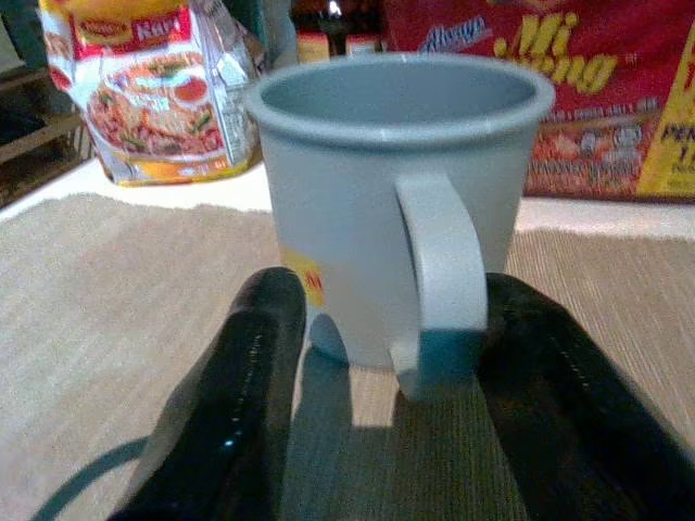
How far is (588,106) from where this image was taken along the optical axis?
185mm

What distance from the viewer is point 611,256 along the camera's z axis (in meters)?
0.18

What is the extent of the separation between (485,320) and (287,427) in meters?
0.04

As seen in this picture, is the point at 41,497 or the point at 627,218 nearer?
the point at 41,497

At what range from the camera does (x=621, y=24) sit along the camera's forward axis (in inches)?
6.57

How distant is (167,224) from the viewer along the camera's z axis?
0.22m

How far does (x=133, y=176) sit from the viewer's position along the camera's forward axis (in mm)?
248

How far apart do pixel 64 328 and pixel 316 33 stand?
0.642 feet

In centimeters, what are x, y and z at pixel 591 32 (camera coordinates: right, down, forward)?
(9.5, -8.7, 17.0)

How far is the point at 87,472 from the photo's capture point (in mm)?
112

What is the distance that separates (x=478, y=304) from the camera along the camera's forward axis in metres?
0.07

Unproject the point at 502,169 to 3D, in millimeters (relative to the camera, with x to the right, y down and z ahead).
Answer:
(36, -20, 100)

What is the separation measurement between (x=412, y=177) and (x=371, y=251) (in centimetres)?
2.2

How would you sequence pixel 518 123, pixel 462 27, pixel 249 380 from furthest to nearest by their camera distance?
pixel 462 27 > pixel 518 123 > pixel 249 380

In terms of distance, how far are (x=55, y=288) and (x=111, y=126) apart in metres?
0.10

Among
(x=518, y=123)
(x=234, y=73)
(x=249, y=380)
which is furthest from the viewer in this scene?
(x=234, y=73)

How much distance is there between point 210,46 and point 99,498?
21.3 cm

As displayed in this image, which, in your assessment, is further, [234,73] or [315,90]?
[234,73]

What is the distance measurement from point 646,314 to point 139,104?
0.25m

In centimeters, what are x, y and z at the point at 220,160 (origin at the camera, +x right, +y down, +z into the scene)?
(-7.3, -5.6, 25.5)

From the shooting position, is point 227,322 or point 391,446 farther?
point 391,446

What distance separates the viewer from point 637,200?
0.21 meters

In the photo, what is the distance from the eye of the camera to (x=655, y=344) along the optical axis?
0.452 feet
